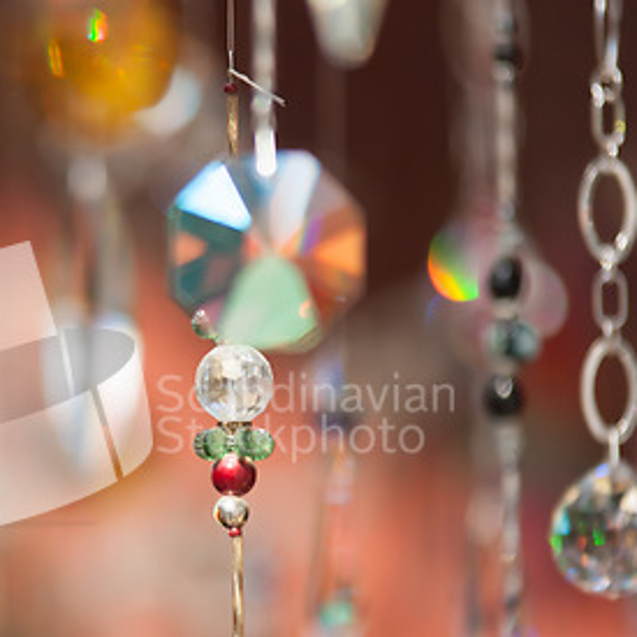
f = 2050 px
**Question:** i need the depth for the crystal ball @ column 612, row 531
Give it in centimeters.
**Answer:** The camera is 34.0 centimeters from the crystal ball @ column 612, row 531.

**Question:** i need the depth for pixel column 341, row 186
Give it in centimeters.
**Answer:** The camera is 40.1 centimeters from pixel column 341, row 186.

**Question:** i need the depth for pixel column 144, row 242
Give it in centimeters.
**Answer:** The camera is 41.0 centimeters from pixel column 144, row 242.

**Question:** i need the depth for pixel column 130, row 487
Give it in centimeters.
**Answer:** The camera is 40.4 centimeters from pixel column 130, row 487.

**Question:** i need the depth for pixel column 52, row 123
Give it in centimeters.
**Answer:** The camera is 40.6 centimeters from pixel column 52, row 123.

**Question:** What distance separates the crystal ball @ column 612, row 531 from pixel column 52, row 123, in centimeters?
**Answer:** I get 14.0 centimeters.

